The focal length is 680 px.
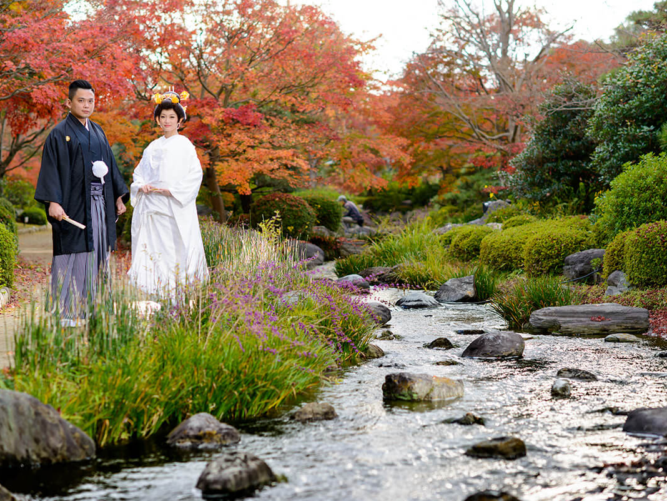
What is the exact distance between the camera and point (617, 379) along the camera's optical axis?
17.5ft

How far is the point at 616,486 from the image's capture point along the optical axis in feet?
10.7

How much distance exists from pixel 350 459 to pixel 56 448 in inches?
60.3

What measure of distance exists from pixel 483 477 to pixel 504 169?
53.1 ft

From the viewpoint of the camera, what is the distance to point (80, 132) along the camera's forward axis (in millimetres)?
6074

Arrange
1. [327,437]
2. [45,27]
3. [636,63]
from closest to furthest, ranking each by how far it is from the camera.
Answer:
[327,437]
[45,27]
[636,63]

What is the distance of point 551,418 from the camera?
4.31 m

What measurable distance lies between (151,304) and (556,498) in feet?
11.4

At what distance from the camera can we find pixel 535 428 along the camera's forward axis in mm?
4123

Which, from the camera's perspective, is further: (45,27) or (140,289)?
(45,27)

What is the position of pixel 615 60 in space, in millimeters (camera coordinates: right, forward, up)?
(6595, 15825, 4426)

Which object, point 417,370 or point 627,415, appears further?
point 417,370

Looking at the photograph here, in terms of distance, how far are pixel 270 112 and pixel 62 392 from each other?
15.3 metres

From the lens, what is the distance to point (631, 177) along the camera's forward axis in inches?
380

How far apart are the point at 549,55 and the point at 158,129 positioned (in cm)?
1129

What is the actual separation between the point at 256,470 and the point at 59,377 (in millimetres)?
1408

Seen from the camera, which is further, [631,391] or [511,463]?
[631,391]

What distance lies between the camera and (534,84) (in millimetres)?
17463

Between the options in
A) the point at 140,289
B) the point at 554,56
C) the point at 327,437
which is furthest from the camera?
the point at 554,56

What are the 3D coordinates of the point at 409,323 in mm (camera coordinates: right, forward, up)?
(951, 8478, -908)

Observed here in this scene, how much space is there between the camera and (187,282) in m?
5.00

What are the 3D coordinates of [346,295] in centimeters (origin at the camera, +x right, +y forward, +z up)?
(14, 695, -46)

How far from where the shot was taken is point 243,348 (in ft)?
15.1
